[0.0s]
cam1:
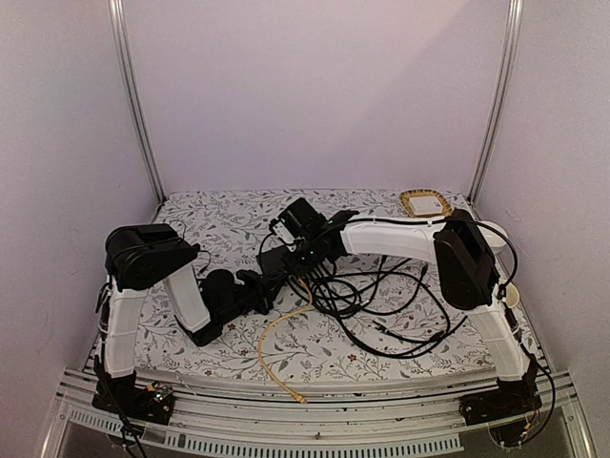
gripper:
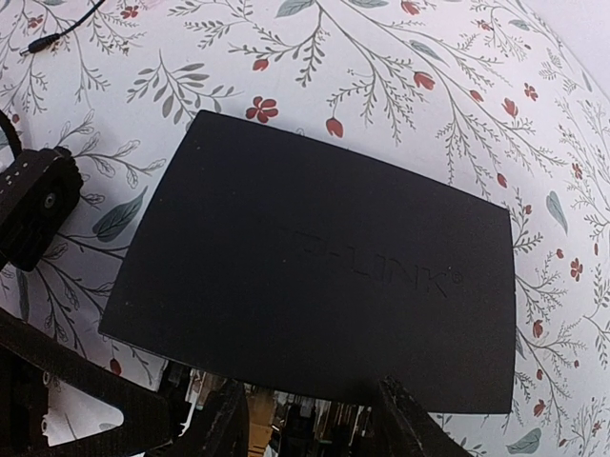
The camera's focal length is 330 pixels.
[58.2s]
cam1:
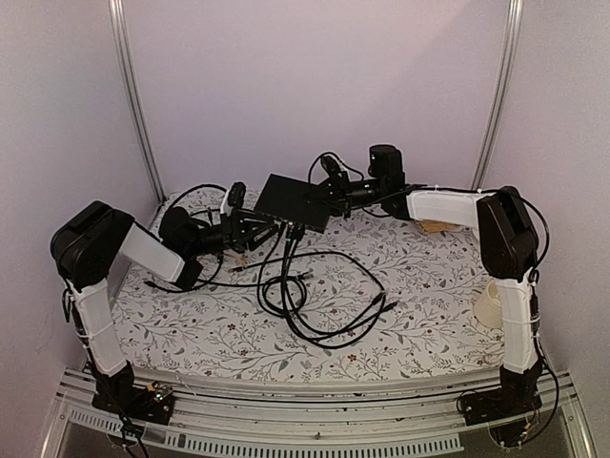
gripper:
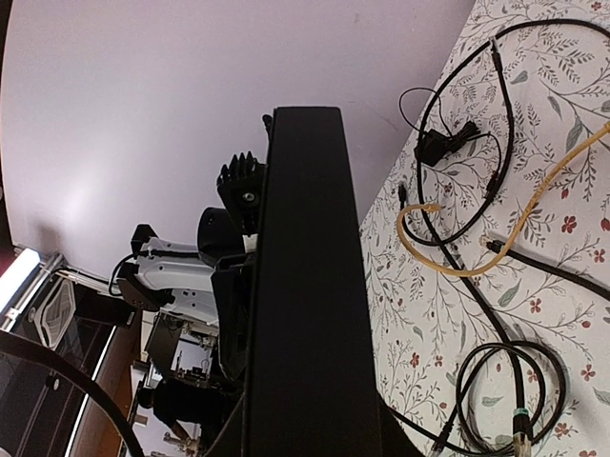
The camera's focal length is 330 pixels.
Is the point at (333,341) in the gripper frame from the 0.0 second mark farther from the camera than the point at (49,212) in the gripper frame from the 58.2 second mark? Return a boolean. False
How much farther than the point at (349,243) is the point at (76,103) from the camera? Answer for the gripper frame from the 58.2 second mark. 47 cm.
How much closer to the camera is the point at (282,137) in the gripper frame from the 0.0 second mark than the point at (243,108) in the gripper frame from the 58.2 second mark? 47 cm.
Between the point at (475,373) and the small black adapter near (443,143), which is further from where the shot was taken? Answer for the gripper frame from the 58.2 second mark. The small black adapter near (443,143).
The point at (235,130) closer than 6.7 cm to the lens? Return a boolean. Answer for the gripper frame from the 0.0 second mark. False
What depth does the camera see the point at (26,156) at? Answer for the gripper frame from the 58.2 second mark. 59 cm.
